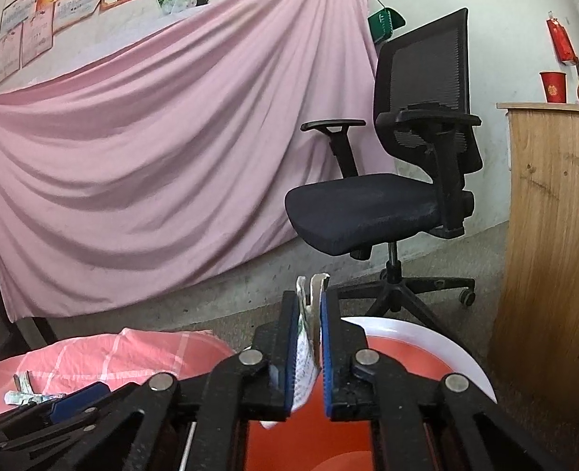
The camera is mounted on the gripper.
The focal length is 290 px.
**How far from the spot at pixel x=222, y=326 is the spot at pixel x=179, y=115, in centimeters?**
The real-world distance between the spot at pixel x=179, y=115 and the spot at pixel x=222, y=326 is approximately 83.6 cm.

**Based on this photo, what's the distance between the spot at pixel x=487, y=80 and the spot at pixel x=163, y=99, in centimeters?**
Going straight from the spot at pixel x=487, y=80 to the spot at pixel x=163, y=99 covers 157.1 cm.

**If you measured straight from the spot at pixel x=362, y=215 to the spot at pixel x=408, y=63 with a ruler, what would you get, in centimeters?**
Going straight from the spot at pixel x=362, y=215 to the spot at pixel x=408, y=63 covers 55.3 cm.

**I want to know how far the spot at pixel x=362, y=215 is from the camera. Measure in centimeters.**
Relative to the camera, the spot at pixel x=362, y=215 sits at a depth of 56.9 cm.

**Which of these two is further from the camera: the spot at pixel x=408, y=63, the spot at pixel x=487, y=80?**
Between the spot at pixel x=408, y=63 and the spot at pixel x=487, y=80, the object deeper in the scene is the spot at pixel x=487, y=80.

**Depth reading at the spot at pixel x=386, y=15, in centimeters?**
The spot at pixel x=386, y=15 lies at roughly 80.2 cm from the camera.

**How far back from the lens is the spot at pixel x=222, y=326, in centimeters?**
The distance between the lens and the spot at pixel x=222, y=326 is 114.5 cm.

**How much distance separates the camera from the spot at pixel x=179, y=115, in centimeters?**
The range from the camera to the spot at pixel x=179, y=115 is 89.3 cm.

